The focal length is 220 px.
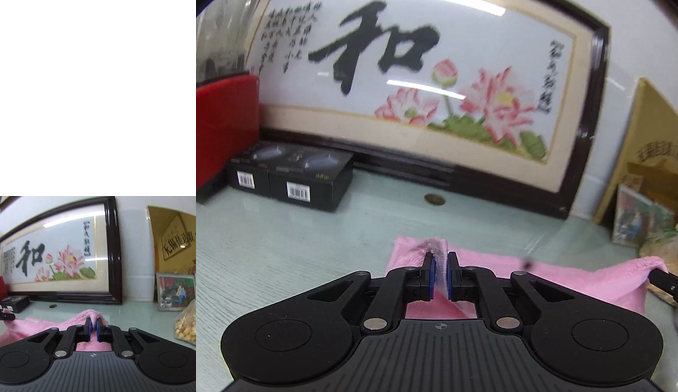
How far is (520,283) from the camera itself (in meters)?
0.090

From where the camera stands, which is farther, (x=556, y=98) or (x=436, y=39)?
(x=556, y=98)

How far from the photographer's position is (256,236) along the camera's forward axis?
19.8 centimetres

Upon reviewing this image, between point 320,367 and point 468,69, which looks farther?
point 468,69

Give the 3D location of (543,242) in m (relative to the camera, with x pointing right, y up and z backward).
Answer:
(0.167, -0.064, -0.341)

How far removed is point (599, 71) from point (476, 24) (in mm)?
264

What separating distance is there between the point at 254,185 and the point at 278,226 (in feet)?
0.288

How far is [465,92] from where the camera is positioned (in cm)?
34.5

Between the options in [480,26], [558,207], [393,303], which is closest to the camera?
[393,303]

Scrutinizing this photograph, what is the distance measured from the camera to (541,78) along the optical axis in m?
0.333

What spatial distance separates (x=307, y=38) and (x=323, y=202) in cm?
34.0

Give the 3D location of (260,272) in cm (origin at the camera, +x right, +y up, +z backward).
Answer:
(-18.5, -6.9, -16.7)

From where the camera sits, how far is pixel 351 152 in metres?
0.362

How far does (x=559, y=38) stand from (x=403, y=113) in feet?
1.123

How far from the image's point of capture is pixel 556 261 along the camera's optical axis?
0.308 meters

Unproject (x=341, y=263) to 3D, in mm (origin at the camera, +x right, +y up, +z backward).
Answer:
(-106, -62, -216)

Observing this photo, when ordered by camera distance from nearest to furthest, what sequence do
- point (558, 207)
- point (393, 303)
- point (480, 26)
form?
point (393, 303), point (480, 26), point (558, 207)

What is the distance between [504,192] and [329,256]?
307 mm

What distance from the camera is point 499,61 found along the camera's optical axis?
32.5cm

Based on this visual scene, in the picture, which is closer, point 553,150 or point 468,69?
point 468,69

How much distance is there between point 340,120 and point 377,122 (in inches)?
2.78

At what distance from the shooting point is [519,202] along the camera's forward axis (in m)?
0.407

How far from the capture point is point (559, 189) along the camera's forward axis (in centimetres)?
40.2
